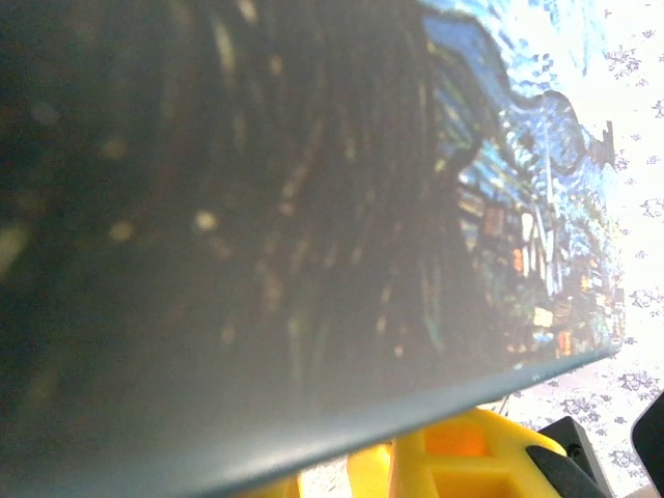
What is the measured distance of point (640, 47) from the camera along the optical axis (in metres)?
0.45

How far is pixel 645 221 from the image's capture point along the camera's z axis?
0.47 metres

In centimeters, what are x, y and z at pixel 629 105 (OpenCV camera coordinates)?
(34.4, -16.5, 46.3)

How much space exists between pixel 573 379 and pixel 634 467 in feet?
0.40

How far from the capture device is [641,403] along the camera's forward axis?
493 mm

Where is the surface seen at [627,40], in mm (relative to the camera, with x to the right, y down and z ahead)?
(338, -237, 459)

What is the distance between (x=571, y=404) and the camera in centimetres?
53.4

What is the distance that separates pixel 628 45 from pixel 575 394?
0.43 metres

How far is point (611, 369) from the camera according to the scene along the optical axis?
19.84 inches

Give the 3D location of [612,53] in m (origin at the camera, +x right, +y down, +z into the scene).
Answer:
(0.325, -0.225, 0.463)

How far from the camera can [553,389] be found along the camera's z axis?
1.786 ft

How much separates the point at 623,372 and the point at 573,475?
566 millimetres

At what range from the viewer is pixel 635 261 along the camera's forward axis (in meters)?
0.48

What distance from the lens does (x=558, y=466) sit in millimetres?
57

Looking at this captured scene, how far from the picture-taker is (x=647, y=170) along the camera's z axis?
0.46 metres
